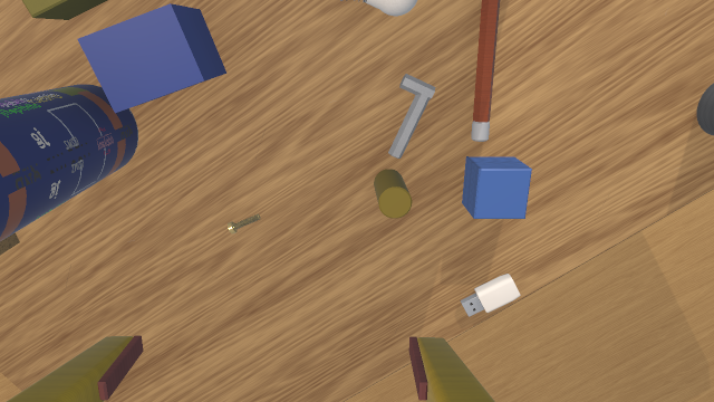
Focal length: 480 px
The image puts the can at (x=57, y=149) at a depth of 0.205 m.
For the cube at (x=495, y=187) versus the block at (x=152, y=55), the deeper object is the cube.
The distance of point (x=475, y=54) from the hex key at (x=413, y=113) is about 0.050 m.
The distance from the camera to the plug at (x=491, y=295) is 0.323 m.
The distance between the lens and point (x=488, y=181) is 0.276 m.
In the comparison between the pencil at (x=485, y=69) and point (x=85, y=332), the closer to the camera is the pencil at (x=485, y=69).
